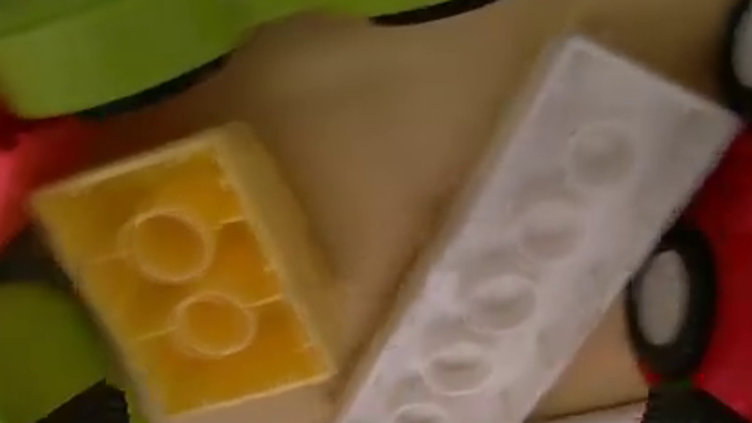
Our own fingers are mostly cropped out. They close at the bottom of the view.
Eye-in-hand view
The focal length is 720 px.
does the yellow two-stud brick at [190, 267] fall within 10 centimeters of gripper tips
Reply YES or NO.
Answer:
YES.
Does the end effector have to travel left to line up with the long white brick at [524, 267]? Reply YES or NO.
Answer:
NO.
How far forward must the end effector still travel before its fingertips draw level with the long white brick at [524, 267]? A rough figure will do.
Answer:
Roughly 4 centimeters.
